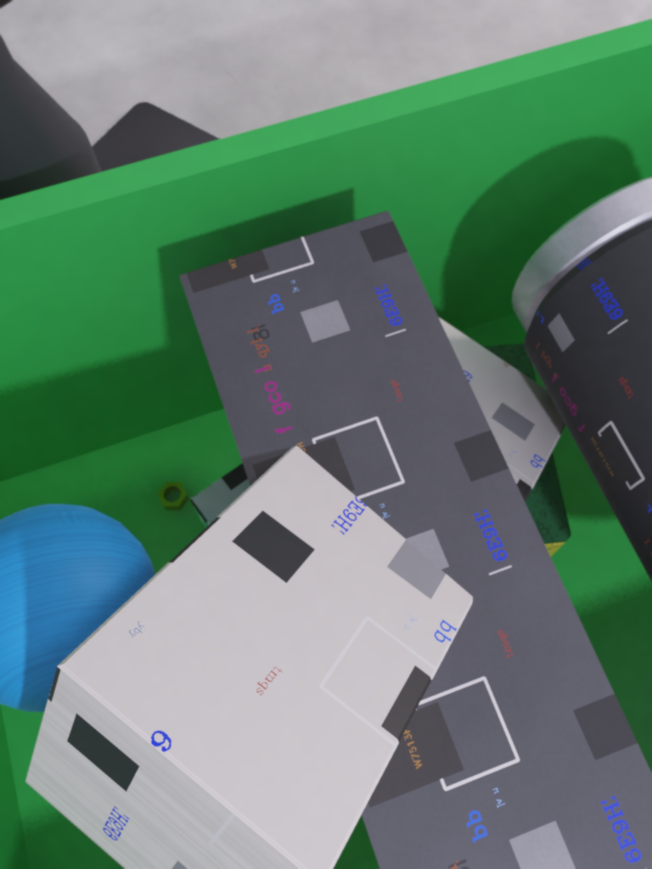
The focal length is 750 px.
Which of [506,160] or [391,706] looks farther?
[506,160]

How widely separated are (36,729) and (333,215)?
258mm

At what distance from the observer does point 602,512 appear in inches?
14.75

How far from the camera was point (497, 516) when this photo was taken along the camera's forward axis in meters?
0.213

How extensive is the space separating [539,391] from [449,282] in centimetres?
9.8

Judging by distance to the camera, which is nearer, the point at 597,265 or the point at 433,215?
the point at 597,265

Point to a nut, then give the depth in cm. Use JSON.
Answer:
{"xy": [167, 490], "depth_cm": 37.9}

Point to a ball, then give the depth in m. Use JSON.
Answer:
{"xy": [59, 591], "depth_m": 0.197}

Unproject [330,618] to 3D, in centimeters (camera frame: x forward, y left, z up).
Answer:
(18.3, -0.1, -4.5)

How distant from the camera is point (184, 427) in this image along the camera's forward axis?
0.397 m

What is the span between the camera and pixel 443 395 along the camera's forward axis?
0.740ft

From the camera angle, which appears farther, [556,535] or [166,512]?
[166,512]

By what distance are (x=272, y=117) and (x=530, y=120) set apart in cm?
24.9

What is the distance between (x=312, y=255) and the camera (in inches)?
9.56

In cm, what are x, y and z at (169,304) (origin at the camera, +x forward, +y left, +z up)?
(30.6, 6.4, 5.3)

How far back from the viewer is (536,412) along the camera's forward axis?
0.922 feet

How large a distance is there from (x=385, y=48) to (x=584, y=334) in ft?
1.185

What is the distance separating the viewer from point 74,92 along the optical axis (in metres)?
0.501

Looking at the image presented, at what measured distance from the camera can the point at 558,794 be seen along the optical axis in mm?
188
